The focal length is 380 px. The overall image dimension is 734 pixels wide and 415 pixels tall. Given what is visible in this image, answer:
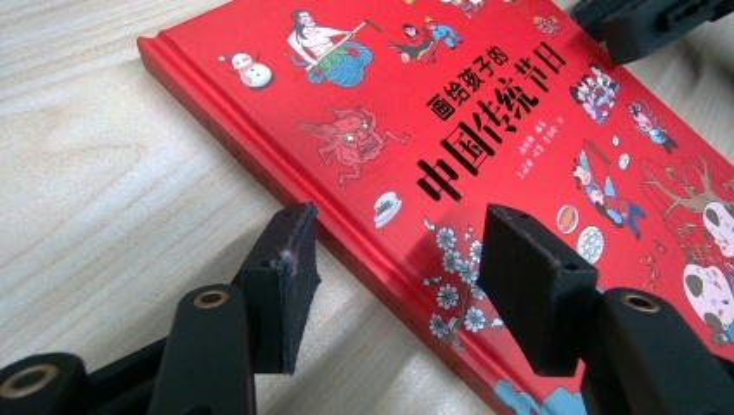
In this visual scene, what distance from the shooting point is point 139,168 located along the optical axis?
0.340 feet

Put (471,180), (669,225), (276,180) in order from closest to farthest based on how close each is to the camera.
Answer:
(276,180), (471,180), (669,225)

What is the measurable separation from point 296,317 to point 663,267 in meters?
0.137

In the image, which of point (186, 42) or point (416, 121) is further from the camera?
point (416, 121)

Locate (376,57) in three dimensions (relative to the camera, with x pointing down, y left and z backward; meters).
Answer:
(-0.050, -0.004, -0.125)

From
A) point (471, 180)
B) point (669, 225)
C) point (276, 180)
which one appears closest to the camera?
point (276, 180)

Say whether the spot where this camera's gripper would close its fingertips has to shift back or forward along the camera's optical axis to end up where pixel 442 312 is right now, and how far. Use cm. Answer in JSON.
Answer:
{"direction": "back", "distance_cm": 2.0}

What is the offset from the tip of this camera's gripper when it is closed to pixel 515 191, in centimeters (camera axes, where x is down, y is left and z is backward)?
(-1.2, -3.8, -0.9)

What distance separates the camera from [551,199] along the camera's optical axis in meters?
0.128

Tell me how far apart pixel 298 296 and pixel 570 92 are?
0.507ft

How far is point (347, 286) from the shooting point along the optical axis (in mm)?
103

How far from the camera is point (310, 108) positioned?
0.337ft

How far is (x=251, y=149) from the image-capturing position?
0.095 m

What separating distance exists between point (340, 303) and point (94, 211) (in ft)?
0.226

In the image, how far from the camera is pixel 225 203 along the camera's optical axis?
108 millimetres

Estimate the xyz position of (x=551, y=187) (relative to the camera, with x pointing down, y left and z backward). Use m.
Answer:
(-0.007, -0.065, -0.131)

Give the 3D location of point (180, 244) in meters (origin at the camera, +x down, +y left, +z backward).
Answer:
(0.010, 0.049, -0.099)

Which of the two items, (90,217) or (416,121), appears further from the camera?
(416,121)

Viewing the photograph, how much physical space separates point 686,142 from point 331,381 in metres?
0.199

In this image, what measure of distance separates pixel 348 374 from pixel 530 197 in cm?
8.0

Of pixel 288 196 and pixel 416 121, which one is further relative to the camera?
pixel 416 121

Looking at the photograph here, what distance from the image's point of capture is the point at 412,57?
133mm

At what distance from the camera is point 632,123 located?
172mm

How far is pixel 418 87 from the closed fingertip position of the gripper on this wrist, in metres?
0.050

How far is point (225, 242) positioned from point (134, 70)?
0.062 metres

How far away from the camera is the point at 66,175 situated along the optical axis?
0.318 feet

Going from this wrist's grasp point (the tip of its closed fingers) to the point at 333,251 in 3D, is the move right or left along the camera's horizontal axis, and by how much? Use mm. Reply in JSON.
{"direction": "left", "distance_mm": 19}
